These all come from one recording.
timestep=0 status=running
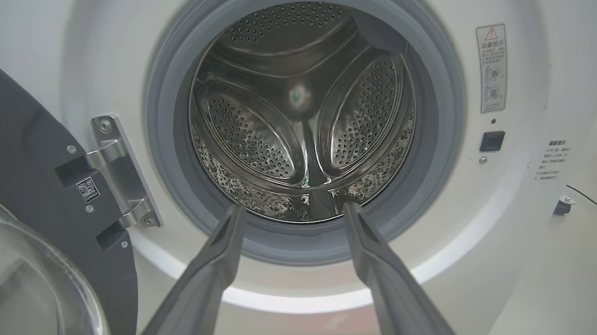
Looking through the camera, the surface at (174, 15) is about 21.1 cm away.
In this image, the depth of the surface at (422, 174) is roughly 26.1 cm.
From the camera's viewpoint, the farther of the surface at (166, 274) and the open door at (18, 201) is the surface at (166, 274).
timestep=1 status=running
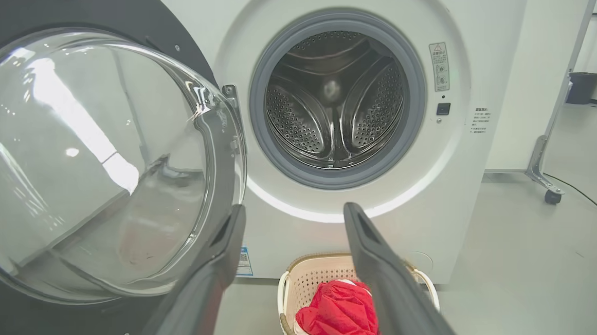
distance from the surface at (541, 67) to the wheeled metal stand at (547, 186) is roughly 46.3 cm
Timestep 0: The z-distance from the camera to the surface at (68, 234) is 19.7 cm.
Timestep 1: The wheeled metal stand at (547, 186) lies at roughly 97.8 cm from the camera.
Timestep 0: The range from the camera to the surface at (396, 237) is 29.3 cm.
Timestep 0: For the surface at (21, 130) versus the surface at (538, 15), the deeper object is the surface at (538, 15).
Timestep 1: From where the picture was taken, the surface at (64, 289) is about 20.0 cm away.
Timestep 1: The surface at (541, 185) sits 101.7 cm from the camera.
